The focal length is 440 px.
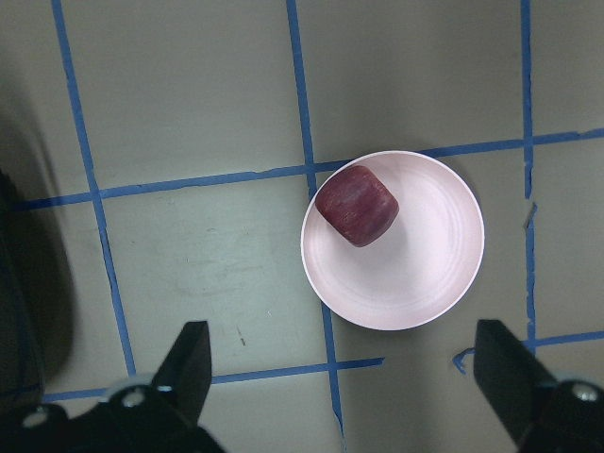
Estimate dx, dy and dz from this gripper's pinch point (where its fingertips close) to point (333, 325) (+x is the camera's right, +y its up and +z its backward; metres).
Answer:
(0.017, -0.080, -0.361)

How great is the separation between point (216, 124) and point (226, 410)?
0.341 meters

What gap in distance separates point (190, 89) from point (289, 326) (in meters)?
0.286

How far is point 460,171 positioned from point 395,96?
4.26 inches

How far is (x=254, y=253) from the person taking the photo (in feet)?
1.645

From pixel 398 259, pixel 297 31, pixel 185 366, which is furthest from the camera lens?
pixel 398 259

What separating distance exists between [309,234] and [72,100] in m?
0.289

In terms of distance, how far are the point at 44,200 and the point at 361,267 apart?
0.360 metres

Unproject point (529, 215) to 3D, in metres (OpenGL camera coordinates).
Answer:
(0.248, 0.010, -0.497)

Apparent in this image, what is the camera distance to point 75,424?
9.8 cm

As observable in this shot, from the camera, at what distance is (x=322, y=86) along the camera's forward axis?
0.467 meters

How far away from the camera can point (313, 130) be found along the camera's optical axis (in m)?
0.476

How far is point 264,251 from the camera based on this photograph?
502 mm

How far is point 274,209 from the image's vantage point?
1.615ft

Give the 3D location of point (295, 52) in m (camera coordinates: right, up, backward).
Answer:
(-0.014, 0.180, -0.460)

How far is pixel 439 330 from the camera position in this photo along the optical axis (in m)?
0.523

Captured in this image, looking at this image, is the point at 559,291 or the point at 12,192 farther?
the point at 559,291

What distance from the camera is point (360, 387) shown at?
0.536 metres

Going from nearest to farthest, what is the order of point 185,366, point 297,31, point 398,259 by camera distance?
point 185,366, point 297,31, point 398,259

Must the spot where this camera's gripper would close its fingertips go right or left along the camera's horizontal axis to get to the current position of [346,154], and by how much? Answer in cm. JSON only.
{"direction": "right", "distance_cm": 2.9}

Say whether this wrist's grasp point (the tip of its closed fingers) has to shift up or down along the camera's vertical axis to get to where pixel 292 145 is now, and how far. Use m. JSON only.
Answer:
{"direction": "up", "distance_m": 0.124}

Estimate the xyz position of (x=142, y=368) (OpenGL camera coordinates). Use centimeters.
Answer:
(-19.9, -17.2, -52.8)

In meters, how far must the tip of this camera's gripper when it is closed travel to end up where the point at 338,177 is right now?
0.292

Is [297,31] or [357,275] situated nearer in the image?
[297,31]

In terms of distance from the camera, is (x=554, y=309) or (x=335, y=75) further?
(x=554, y=309)

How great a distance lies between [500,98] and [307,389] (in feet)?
1.309

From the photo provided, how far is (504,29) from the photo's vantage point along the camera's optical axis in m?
0.458
